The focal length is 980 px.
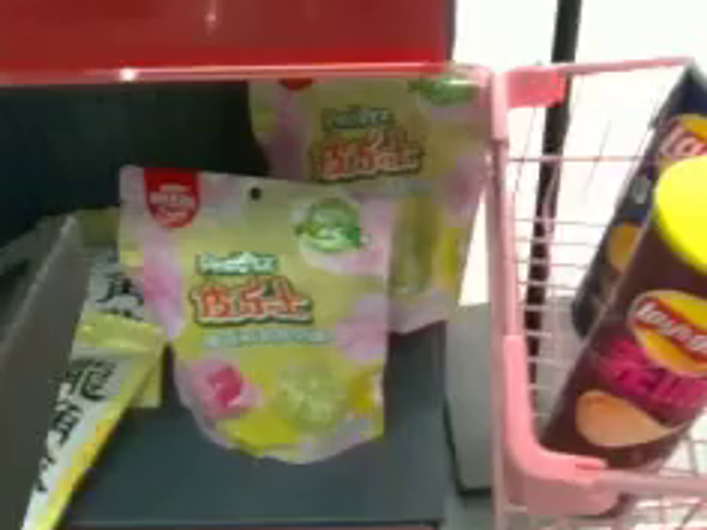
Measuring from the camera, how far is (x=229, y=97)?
0.747 metres

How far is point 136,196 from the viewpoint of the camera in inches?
23.71

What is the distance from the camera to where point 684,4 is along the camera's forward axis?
202.1cm

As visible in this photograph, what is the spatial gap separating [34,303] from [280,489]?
575 millimetres

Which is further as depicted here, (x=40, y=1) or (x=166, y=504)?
(x=166, y=504)

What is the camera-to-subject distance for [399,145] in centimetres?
67.9

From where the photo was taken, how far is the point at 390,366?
72.3cm

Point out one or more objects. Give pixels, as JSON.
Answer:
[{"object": "darker can", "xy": [699, 139]}]

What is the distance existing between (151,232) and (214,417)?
13.9cm

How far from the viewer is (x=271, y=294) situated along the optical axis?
59.6cm

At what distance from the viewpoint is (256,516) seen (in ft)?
2.130

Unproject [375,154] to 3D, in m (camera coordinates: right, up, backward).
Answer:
(0.016, 0.076, -0.684)

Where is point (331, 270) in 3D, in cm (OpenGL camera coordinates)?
(-1.3, -0.4, -57.6)

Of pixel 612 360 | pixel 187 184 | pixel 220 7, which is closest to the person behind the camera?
pixel 220 7

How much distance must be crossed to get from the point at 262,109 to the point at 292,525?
28.7 cm

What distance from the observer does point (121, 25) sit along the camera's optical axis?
0.340m

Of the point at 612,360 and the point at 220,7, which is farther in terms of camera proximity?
the point at 612,360

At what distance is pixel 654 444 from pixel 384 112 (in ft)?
1.008
